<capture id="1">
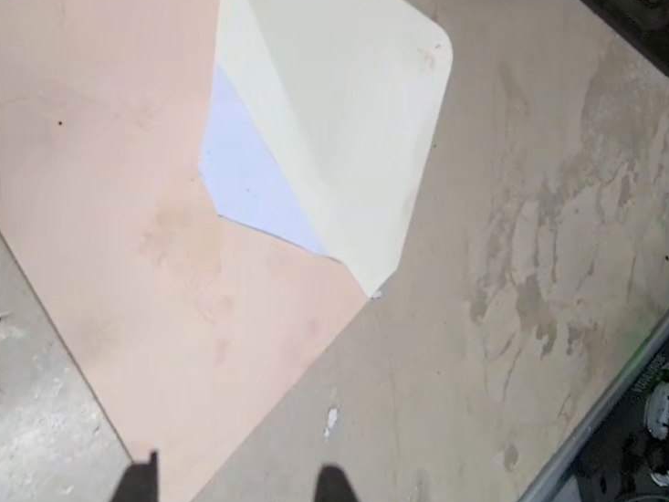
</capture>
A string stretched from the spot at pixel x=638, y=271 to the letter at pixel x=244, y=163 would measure 33.3 centimetres.
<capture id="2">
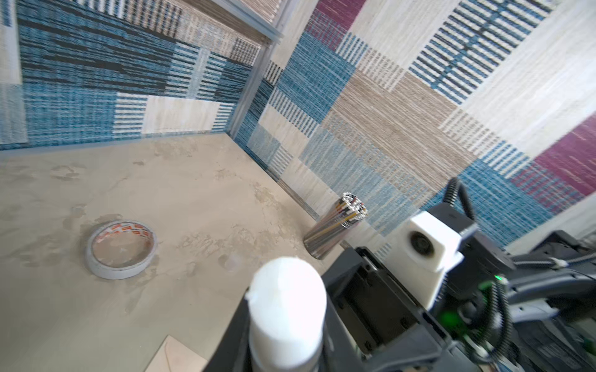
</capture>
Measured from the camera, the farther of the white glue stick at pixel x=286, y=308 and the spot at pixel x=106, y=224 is the spot at pixel x=106, y=224.
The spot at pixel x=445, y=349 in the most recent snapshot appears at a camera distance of 16.0 centimetres.
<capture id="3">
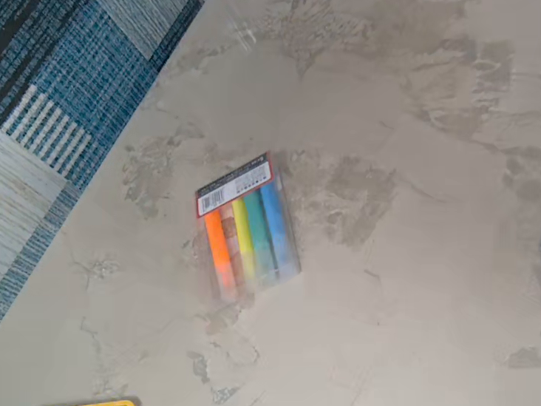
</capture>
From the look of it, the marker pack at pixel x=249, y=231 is 48.2 centimetres from the camera.
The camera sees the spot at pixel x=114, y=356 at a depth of 50.8 centimetres.
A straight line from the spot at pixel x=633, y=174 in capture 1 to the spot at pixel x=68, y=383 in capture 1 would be 38.7 centimetres long.
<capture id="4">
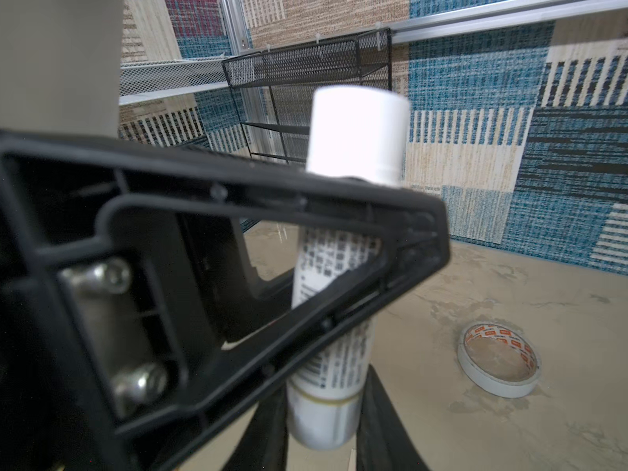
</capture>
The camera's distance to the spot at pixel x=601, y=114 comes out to 38.7 centimetres.
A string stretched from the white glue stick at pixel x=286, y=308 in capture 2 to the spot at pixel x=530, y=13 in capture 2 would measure 75.1 centimetres.
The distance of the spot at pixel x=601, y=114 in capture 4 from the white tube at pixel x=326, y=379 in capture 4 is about 57.8 centimetres.
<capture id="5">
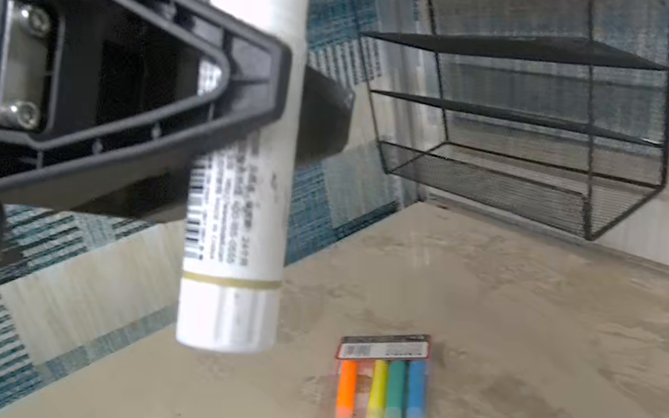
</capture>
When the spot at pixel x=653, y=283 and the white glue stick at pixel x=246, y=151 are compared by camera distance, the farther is the spot at pixel x=653, y=283.
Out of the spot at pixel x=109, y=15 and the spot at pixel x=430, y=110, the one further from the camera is the spot at pixel x=430, y=110.
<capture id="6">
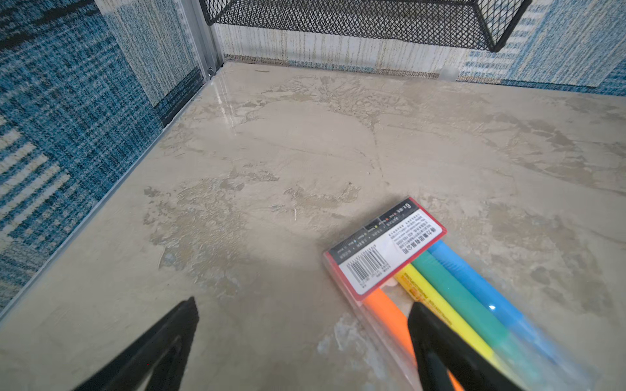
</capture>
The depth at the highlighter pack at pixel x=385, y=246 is 16.3 centimetres.
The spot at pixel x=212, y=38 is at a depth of 39.3 centimetres.
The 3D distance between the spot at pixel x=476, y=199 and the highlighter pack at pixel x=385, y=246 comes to 11.7 centimetres.
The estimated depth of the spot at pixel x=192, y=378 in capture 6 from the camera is 13.5 centimetres.
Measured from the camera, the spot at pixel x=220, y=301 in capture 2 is 38.1 centimetres away.
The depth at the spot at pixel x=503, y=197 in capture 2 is 54.2 centimetres.
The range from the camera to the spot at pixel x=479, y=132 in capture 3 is 42.7 centimetres.
